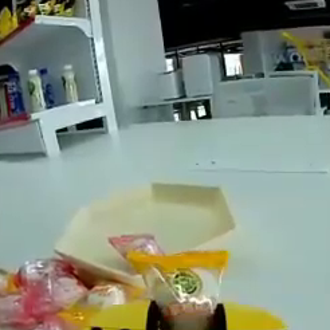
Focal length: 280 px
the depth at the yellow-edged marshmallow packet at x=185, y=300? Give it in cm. 9.9 cm
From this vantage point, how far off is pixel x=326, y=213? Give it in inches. 12.1 in
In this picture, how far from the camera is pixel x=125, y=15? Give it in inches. 111.7 in
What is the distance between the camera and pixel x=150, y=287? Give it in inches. 4.3 in
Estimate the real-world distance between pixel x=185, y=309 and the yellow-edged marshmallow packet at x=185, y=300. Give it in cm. 0.4 cm
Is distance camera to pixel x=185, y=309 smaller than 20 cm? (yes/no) yes
